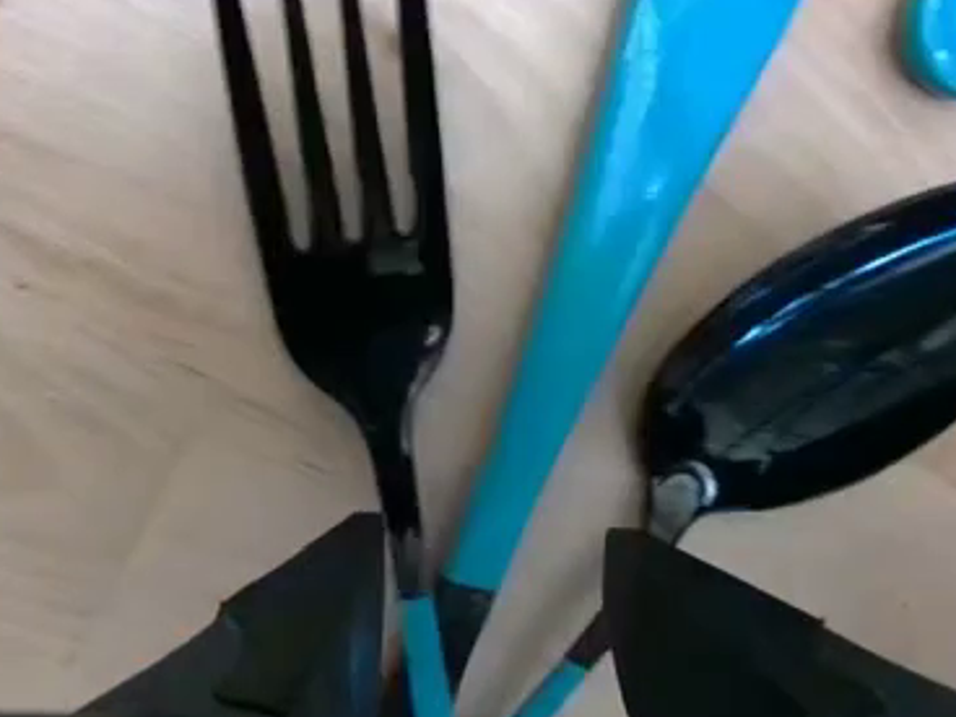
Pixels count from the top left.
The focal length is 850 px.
If a bug swapped left and right in a detector, which object would it wrongly call the right one, the spoon at (861, 344) or the fork at (362, 315)? Return JSON.
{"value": "the fork"}
If this picture were rotated 180 degrees, would the spoon at (861, 344) end up to the left or right of the fork at (362, 315)? Return JSON.
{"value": "left"}
